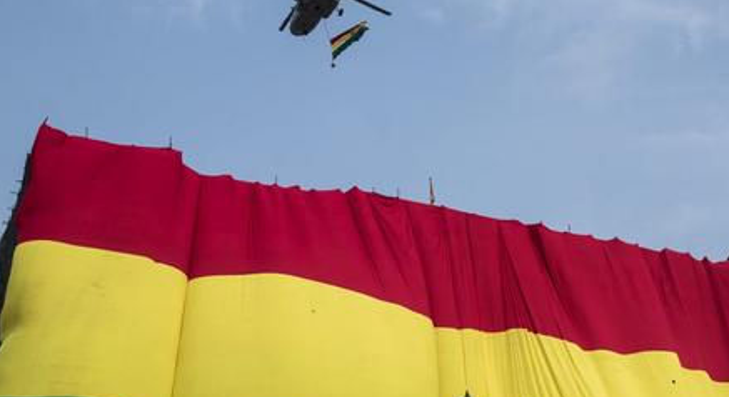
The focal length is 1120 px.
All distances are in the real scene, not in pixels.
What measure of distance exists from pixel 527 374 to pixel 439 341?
8.80ft

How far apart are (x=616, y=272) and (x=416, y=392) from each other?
408 inches

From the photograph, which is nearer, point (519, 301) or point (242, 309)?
point (242, 309)

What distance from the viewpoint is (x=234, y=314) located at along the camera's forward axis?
26.3m

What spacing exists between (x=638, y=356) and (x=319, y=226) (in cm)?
1071

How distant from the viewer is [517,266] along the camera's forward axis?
3286 cm

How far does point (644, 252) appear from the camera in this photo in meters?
36.3

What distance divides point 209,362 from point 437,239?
9.10 m

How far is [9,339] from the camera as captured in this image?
81.4 feet

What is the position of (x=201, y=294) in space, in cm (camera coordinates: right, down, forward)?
(-381, 225, 2667)

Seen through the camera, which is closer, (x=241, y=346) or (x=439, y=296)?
(x=241, y=346)

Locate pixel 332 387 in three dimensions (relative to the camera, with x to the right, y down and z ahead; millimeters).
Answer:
(-723, 4344, 25808)

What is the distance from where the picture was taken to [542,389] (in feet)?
99.3

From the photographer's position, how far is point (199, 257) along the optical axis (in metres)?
27.6

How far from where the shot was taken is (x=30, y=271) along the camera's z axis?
25416 mm

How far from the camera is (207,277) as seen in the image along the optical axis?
27.1m

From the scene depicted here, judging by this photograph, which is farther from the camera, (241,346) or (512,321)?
(512,321)

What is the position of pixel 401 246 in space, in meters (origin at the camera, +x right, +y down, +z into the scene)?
(1.01, 1.30, 30.74)

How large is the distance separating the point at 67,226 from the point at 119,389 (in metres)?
4.27

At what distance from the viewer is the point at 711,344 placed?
35859 millimetres

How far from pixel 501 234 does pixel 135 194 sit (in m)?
11.4
